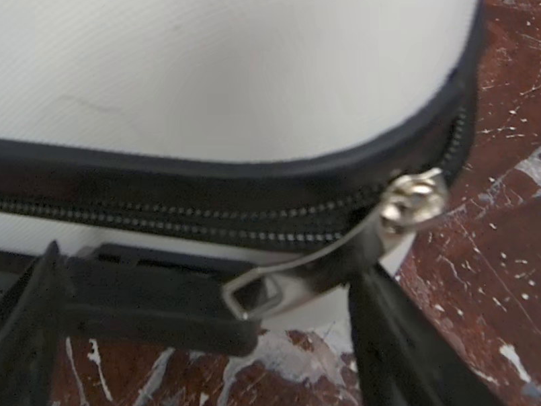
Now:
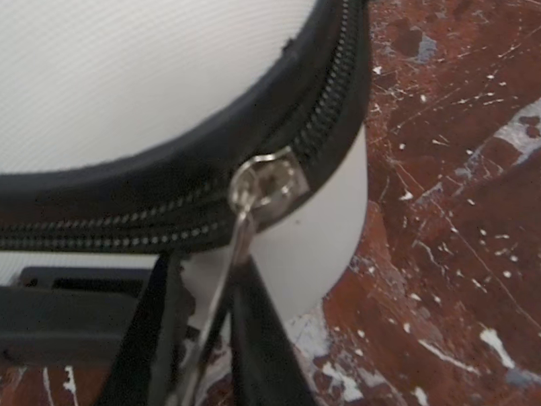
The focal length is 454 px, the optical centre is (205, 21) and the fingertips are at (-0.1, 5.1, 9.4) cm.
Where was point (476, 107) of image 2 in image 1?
[498, 139]
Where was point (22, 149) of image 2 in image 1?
[203, 137]
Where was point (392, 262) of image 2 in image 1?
[417, 273]
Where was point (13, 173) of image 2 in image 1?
[180, 158]
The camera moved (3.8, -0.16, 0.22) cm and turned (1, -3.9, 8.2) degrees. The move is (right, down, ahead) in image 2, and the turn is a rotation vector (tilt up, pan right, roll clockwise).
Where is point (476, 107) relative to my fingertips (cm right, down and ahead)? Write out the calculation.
In image 1: (498, 139)
Lens distortion: small
Without the rotation = (498, 139) rotated by (-1, 3.9, -8.2) degrees = (561, 106)
Parallax in x = 561 - 476 = 85 px
Pixels from centre = 561 - 205 = 356 px
Depth = (focal length * move right - pixels from centre * move ahead) / parallax = (454 * 3.8 - 356 * 0.22) / 85 = (1725.2 - 78.32) / 85 = 1646.88 / 85 = 19.4 cm
Right of the camera: about 11.6 cm
Down from the camera: about 3.4 cm
Offset = (right, down, depth) - fingertips = (11.6, 3.4, 19.4) - (-0.1, 5.1, 9.4) = (11.7, -1.7, 10.0) cm
Between the fingers? no
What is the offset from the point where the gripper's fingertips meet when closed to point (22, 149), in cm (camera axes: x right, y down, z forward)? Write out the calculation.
In image 1: (203, 137)
Lens distortion: small
Without the rotation = (203, 137) rotated by (-1, 3.9, -8.2) degrees = (251, 143)
Parallax in x = 251 - 22 = 229 px
Pixels from centre = 251 - 205 = 46 px
Depth = (focal length * move right - pixels from centre * move ahead) / parallax = (454 * 3.8 - 46 * 0.22) / 229 = (1725.2 - 10.12) / 229 = 1715.08 / 229 = 7.5 cm
Right of the camera = (x - centre x) * depth / focal length = (22 - 205) * 7.5 / 454 = -3.0 cm
Down from the camera = (y - centre y) * depth / focal length = (149 - 21) * 7.5 / 454 = 2.1 cm
Offset = (right, down, depth) - fingertips = (-3.0, 2.1, 7.5) - (-0.1, 5.1, 9.4) = (-2.9, -3.0, -1.9) cm
Between the fingers? no
